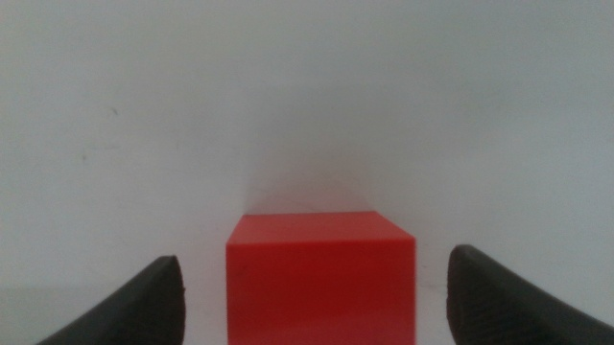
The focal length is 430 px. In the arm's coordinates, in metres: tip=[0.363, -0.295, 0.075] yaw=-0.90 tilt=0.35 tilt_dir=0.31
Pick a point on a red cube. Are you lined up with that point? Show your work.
Red cube: at (320, 266)
Going straight down, the gripper lands at: (319, 281)
Offset right in the picture ≈ 0.000 m
Offset up in the picture ≈ 0.004 m
Picture right, in the arm's axes = (cos(yaw), sin(yaw)) = (cos(-0.90), sin(-0.90)) = (0.622, -0.783)
Picture up, in the arm's axes = (-sin(yaw), cos(yaw)) = (0.783, 0.622)
Move = offset right × picture right + offset up × picture up = 0.000 × (0.622, -0.783) + 0.004 × (0.783, 0.622) = (0.003, 0.002) m
Target = tip + move = (0.363, -0.295) + (0.003, 0.002) = (0.366, -0.293) m
Length of the move = √(0.003² + 0.002²) = 0.004 m
Lined up (within 0.02 m)? 0.004 < 0.02, so yes
